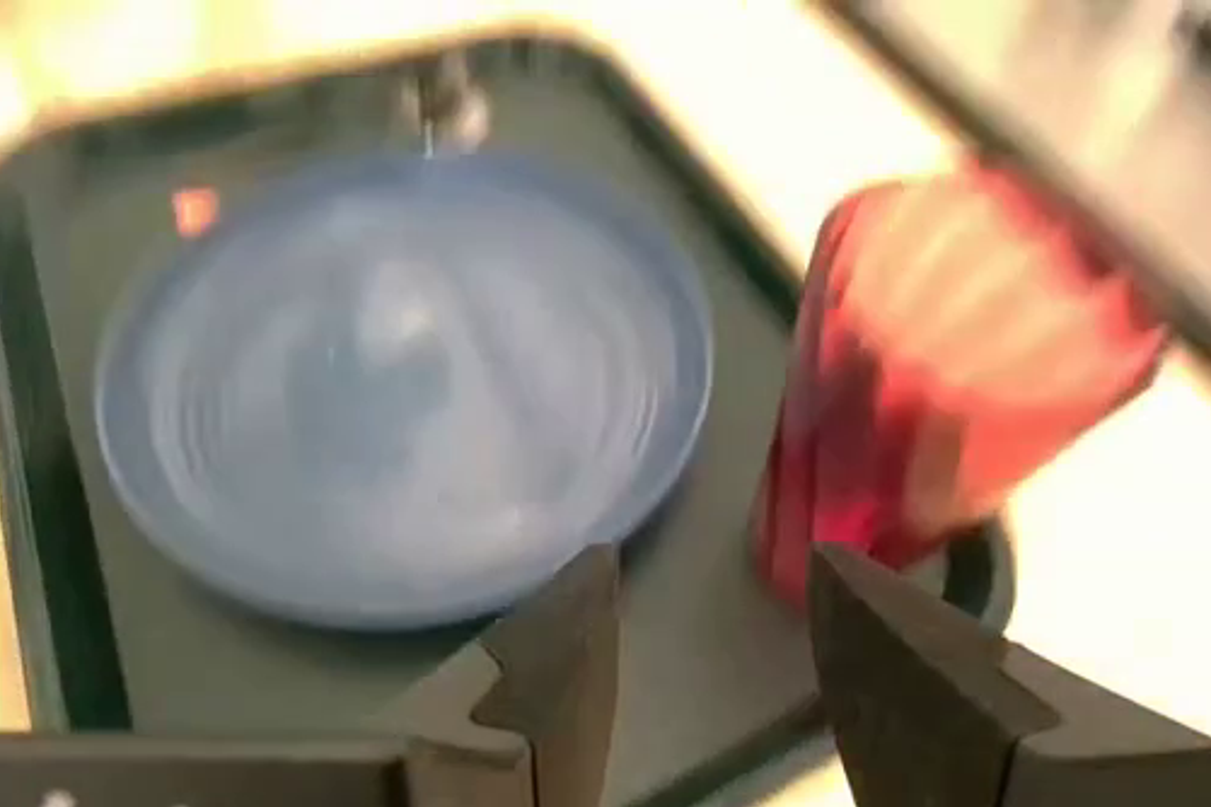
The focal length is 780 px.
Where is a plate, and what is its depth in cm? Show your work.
Position in the image: (402, 390)
Endpoints: (95, 391), (709, 391)
Apparent size = 709 - 95 = 614 px
Actual size ≈ 23.6 cm
Distance from the camera = focal length · actual size / apparent size = 780 · 23.6 / 614 = 30.0 cm
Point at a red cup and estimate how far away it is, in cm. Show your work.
Position in the image: (907, 407)
Endpoints: (810, 266), (1004, 498)
Apparent size = √((1004 - 810)² + (498 - 266)²) = 302 px
Actual size ≈ 7.8 cm
Distance from the camera = focal length · actual size / apparent size = 780 · 7.8 / 302 = 20.1 cm
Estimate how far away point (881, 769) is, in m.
0.081
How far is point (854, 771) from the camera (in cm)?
8.9
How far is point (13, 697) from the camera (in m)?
0.266
